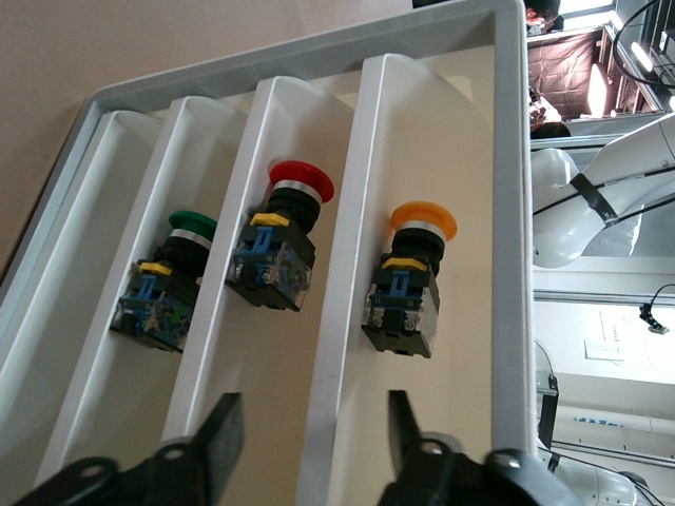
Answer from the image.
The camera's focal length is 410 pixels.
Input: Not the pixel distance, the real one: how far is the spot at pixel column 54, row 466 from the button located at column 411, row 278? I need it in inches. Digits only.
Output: 7.2
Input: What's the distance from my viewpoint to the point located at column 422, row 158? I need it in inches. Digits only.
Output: 9.1
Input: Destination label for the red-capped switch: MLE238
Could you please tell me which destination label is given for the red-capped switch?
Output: Label MLE238
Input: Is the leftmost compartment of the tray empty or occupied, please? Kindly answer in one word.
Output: Empty
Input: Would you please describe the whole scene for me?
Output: A pale divided tray sits on a brownish surface and holds three push button switches with green, red and orange caps, each in its own compartment. Dark gripper fingers reach in from the bottom edge. White robot arms, cables and bright lights can be seen in the background on the right.
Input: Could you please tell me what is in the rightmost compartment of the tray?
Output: It is a push button switch with an orange mushroom-shaped cap.
